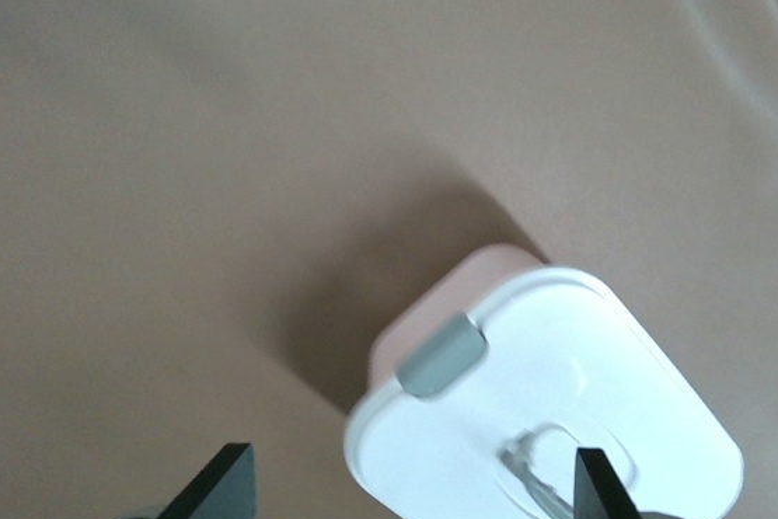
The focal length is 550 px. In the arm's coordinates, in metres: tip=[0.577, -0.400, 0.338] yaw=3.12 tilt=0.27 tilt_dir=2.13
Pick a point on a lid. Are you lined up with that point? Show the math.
Lid: at (466, 443)
Going straight down, the gripper lands at: (380, 233)
Error right in the image ≈ 0.053 m
Error up in the image ≈ -0.141 m
Image right, in the arm's axes = (cos(yaw), sin(yaw)) = (cos(3.12), sin(3.12)) = (-1.000, 0.022)
Image up, in the arm's axes = (-sin(yaw), cos(yaw)) = (-0.022, -1.000)
Move = error right × image right + error up × image up = 0.053 × (-1.000, 0.022) + (-0.141) × (-0.022, -1.000) = (-0.050, 0.142) m
Target = tip + move = (0.577, -0.400) + (-0.050, 0.142) = (0.527, -0.258) m
Distance to move = √((-0.050)² + 0.142²) = 0.151 m
Lined up (within 0.02 m)? 0.151 ≥ 0.02, so no
